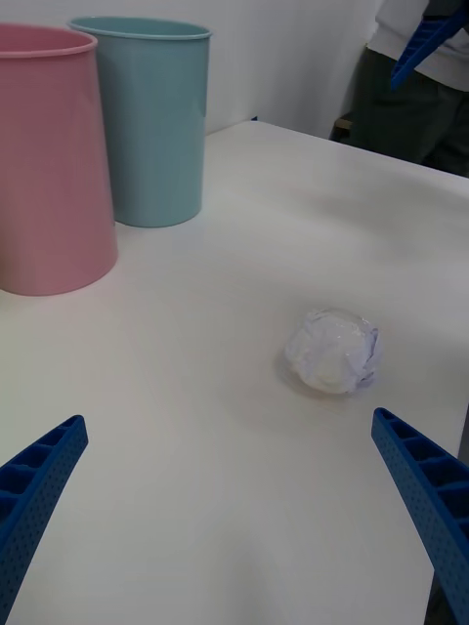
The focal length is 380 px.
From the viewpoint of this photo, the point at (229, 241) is 49.0 centimeters away.
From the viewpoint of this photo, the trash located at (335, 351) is 30.7 centimeters away.
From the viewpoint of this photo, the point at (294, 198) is 60.6 centimeters away.
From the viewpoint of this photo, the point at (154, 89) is 38.1 centimeters away.
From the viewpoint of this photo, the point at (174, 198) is 48.0 centimeters away.
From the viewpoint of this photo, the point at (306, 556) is 24.6 centimeters away.
